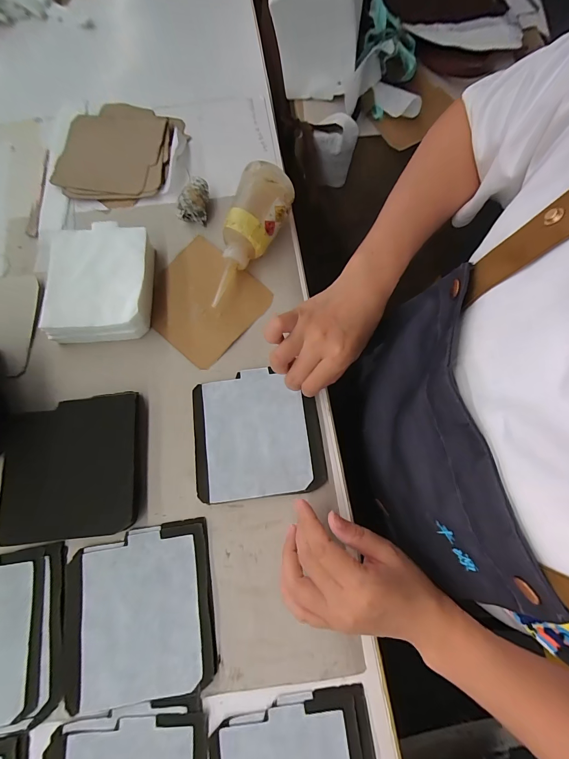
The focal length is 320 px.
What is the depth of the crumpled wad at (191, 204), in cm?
41.4
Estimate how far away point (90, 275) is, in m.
0.355
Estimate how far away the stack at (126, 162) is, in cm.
44.7
